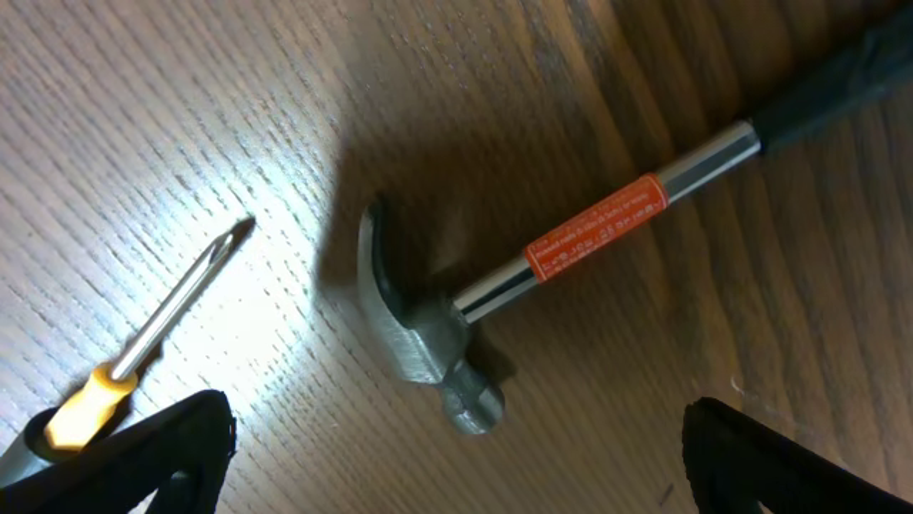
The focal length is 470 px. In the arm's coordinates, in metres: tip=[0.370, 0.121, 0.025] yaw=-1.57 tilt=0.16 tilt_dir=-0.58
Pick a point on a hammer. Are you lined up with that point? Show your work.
Hammer: at (420, 326)
Where the gripper would land: (448, 365)
Offset right in the picture ≈ -0.007 m
Offset up in the picture ≈ 0.011 m
Picture right, in the arm's axes = (cos(yaw), sin(yaw)) = (cos(-1.57), sin(-1.57)) = (0.001, -1.000)
Picture up, in the arm's axes = (-sin(yaw), cos(yaw)) = (1.000, 0.001)
Move = offset right × picture right + offset up × picture up = -0.007 × (0.001, -1.000) + 0.011 × (1.000, 0.001) = (0.011, 0.007) m
New position = tip + move = (0.370, 0.121) + (0.011, 0.007) = (0.381, 0.128) m
Distance to move = √(0.011² + 0.007²) = 0.013 m
Lined up (within 0.02 m)? 0.013 < 0.02, so yes
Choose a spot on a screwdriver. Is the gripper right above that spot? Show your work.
Screwdriver: at (83, 413)
Where the gripper would land: (448, 365)
Offset right in the picture ≈ -0.093 m
Offset up in the picture ≈ -0.014 m
Picture right, in the arm's axes = (cos(yaw), sin(yaw)) = (cos(-1.57), sin(-1.57)) = (0.001, -1.000)
Picture up, in the arm's axes = (-sin(yaw), cos(yaw)) = (1.000, 0.001)
Move = offset right × picture right + offset up × picture up = -0.093 × (0.001, -1.000) + (-0.014) × (1.000, 0.001) = (-0.014, 0.093) m
New position = tip + move = (0.370, 0.121) + (-0.014, 0.093) = (0.356, 0.214) m
Distance to move = √((-0.014)² + 0.093²) = 0.094 m
Lined up (within 0.02 m)? 0.094 ≥ 0.02, so no
